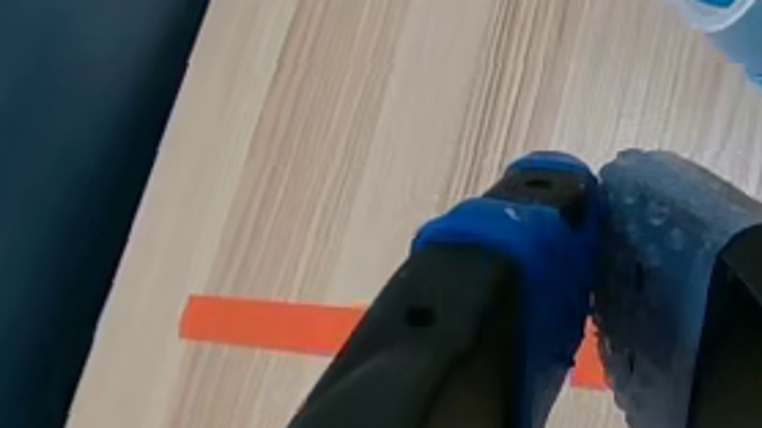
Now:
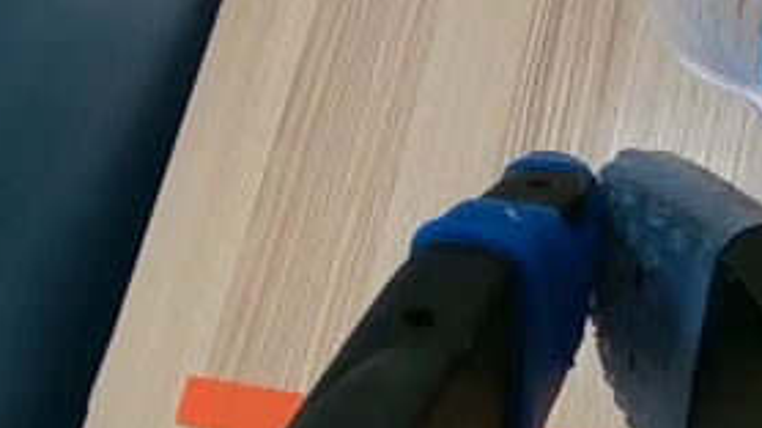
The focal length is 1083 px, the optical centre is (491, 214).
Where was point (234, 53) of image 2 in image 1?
[233, 10]
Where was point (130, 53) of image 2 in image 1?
[136, 13]
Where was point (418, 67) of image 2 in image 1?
[400, 16]
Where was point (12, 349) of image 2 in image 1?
[25, 282]
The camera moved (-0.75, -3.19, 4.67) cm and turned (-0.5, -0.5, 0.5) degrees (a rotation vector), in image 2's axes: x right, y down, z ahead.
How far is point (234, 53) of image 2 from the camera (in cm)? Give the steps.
Match in image 1: (233, 10)
Lens distortion: small
Corrected for the turn = (233, 10) rotated by (0.5, 0.5, -0.5) degrees = (241, 3)
Disparity in y = 3 - 53 = -50 px
Pixels from centre = 3 - 214 = -211 px
Depth = (focal length * move down - pixels from centre * move ahead) / disparity = (1083 * (-3.19) - (-211) * 4.67) / (-50) = (-3454.77 - (-985.37)) / (-50) = -2469.4 / (-50) = 49.4 cm
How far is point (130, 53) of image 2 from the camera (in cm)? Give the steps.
Match in image 1: (136, 13)
Lens distortion: small
Corrected for the turn = (136, 13) rotated by (0.5, 0.5, -0.5) degrees = (144, 7)
Disparity in y = 7 - 53 = -46 px
Pixels from centre = 7 - 214 = -207 px
Depth = (focal length * move down - pixels from centre * move ahead) / disparity = (1083 * (-3.19) - (-207) * 4.67) / (-46) = (-3454.77 - (-966.69)) / (-46) = -2488.08 / (-46) = 54.1 cm
